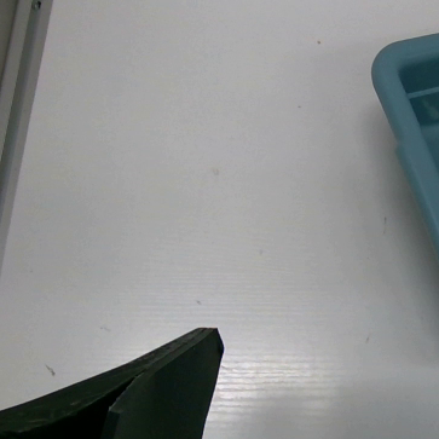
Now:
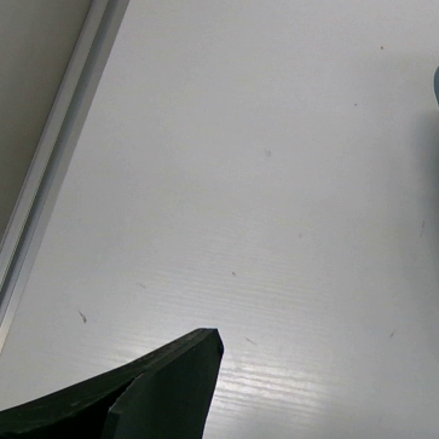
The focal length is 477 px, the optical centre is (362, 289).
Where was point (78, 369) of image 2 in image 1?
hidden
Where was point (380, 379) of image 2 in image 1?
[361, 385]
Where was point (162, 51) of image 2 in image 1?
[90, 80]
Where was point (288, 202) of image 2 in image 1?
[243, 219]
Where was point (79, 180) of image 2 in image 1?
[24, 229]
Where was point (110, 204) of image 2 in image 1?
[60, 250]
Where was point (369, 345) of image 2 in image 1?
[345, 353]
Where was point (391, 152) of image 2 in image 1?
[342, 152]
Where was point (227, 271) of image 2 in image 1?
[191, 300]
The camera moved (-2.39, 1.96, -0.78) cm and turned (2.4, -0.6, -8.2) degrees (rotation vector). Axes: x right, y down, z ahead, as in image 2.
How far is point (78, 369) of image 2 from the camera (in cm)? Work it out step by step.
Match in image 1: hidden, so can't triangulate
Depth by eye: about 35.0 cm
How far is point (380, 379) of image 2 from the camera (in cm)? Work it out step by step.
Match in image 1: (361, 385)
Lens distortion: small
Without the rotation = (361, 385) rotated by (-2.4, 0.6, 8.2) degrees = (351, 405)
Disparity in x = 351 - 380 = -29 px
Pixels from centre = 351 - 362 = -11 px
Depth = (focal length * move right - pixels from centre * move ahead) / disparity = (477 * (-2.39) - (-11) * (-0.78)) / (-29) = (-1140.03 - 8.58) / (-29) = -1148.61 / (-29) = 39.6 cm
